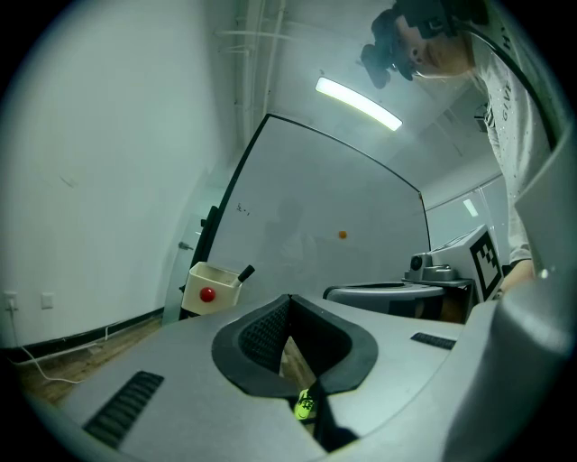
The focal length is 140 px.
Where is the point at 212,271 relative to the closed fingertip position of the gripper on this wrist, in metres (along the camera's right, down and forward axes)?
(-0.204, 0.053, 0.206)

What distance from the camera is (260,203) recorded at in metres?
0.45

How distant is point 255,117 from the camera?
6.841 ft

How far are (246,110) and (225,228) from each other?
254.4cm

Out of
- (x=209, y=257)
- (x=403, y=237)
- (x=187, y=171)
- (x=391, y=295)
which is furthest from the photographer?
(x=187, y=171)

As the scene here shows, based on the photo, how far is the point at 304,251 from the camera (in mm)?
452

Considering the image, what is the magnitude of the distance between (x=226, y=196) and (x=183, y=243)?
1792mm

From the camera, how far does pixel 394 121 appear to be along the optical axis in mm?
1262

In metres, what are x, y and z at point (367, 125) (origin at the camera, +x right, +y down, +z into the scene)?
(1.488, -1.965, 1.984)

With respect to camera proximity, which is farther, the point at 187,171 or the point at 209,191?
the point at 209,191

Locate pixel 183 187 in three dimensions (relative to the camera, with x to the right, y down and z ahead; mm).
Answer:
(-1386, -565, 1497)

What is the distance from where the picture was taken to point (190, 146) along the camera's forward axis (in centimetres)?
136.0

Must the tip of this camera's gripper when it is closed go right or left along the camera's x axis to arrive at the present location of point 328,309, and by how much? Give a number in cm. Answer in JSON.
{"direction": "right", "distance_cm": 1.8}

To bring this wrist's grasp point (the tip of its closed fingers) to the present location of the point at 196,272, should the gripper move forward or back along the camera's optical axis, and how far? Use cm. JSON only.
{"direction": "forward", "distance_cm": 19.0}

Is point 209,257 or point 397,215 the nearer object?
point 209,257

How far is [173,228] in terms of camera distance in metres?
1.49

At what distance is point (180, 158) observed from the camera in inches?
50.00

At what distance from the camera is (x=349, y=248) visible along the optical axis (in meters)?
0.50

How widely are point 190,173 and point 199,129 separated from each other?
0.62 metres

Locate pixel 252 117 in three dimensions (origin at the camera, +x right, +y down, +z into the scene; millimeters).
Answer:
(-662, -2096, 2077)

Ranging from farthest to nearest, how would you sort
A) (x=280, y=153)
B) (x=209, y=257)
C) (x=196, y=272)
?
(x=280, y=153) → (x=209, y=257) → (x=196, y=272)

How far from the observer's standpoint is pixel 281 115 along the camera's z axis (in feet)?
7.26

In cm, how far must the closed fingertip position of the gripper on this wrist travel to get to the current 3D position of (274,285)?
31.5

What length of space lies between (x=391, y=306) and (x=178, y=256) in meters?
2.24

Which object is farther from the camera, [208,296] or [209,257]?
[209,257]

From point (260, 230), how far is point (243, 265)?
0.396ft

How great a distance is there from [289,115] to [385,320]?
10.207ft
